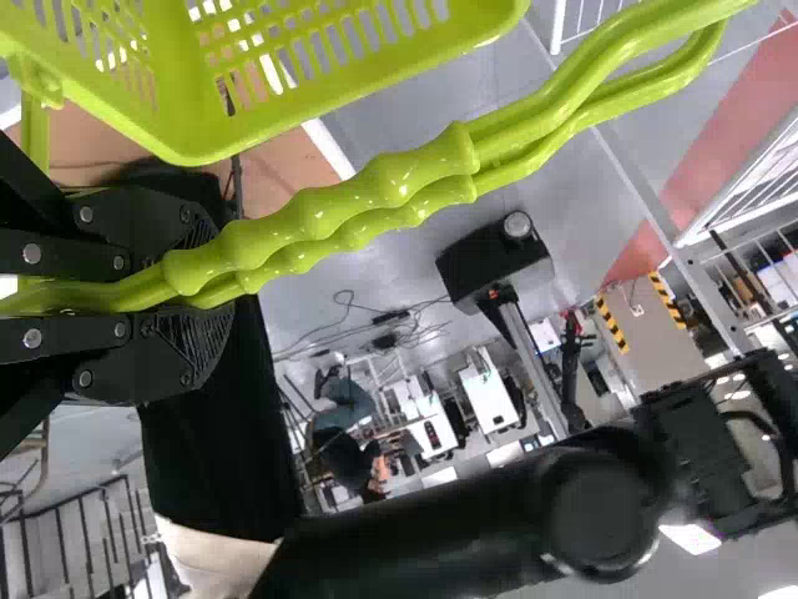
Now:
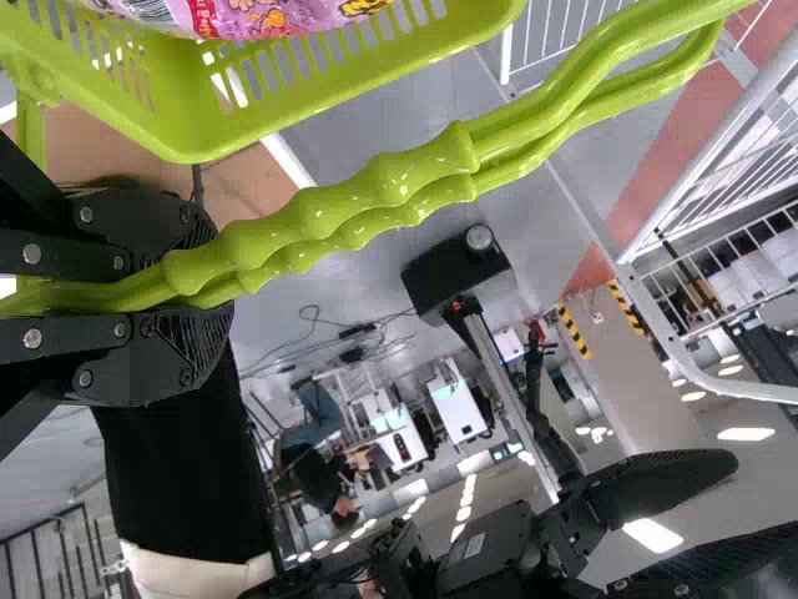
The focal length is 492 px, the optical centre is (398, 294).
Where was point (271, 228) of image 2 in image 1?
moved
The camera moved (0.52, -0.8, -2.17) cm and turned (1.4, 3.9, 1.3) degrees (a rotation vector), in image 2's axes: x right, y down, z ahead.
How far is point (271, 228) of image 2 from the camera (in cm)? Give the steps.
Match in image 1: it moved, so can't triangulate
Depth by eye ≈ 14.6 cm
